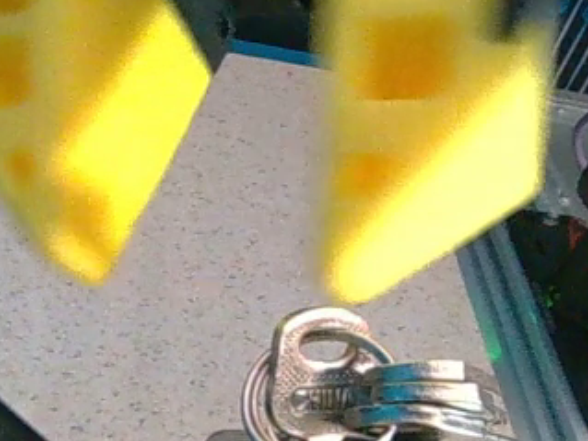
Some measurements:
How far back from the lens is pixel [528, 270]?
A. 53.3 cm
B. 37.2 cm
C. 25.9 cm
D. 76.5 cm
A
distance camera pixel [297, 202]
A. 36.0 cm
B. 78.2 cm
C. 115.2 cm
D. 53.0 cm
D
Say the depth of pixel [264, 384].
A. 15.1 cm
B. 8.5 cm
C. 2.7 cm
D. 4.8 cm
B
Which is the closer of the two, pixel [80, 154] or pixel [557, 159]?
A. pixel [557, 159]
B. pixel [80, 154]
B
